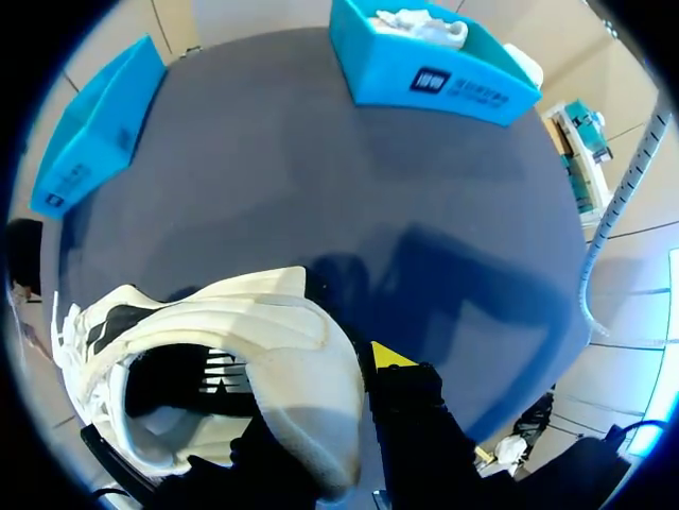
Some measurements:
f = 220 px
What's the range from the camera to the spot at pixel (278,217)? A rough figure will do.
25 centimeters
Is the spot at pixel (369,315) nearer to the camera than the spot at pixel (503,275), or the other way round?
the spot at pixel (369,315)
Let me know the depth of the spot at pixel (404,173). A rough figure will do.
29 centimeters
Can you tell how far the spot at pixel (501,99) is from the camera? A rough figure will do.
26 centimeters
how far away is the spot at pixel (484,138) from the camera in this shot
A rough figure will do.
34 centimeters
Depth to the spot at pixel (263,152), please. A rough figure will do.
26 centimeters
